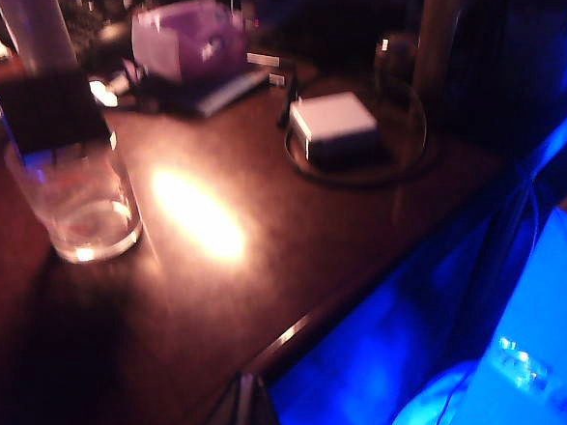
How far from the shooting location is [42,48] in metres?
0.558

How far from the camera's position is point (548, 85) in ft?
1.695

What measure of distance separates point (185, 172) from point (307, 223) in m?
0.149

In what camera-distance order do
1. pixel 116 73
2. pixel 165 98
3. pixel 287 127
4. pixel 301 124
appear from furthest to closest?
pixel 116 73 → pixel 165 98 → pixel 287 127 → pixel 301 124

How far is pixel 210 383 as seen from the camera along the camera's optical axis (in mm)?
273

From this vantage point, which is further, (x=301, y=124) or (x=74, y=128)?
(x=301, y=124)

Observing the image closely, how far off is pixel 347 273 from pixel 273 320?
0.230ft

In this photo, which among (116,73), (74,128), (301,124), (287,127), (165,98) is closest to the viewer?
(74,128)

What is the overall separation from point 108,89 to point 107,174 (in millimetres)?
322

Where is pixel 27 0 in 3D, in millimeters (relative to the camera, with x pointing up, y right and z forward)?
(251, -303, 521)

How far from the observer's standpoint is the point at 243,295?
32.7 centimetres

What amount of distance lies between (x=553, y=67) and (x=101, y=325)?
53.8cm

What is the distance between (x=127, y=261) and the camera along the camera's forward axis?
359 millimetres

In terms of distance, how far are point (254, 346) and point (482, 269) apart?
2.368 feet

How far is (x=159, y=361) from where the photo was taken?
0.939 feet

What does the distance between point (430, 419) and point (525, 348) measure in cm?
53.5

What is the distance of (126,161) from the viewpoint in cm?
47.6

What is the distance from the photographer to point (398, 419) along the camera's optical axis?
0.911 metres

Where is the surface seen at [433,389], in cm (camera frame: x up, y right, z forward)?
(-36.8, 31.1, 91.6)

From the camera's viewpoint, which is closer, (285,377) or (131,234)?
(285,377)

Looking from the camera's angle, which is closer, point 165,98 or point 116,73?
point 165,98

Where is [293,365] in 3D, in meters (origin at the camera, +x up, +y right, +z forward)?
(-0.102, 0.006, 0.294)

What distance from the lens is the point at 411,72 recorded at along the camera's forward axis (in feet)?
1.727
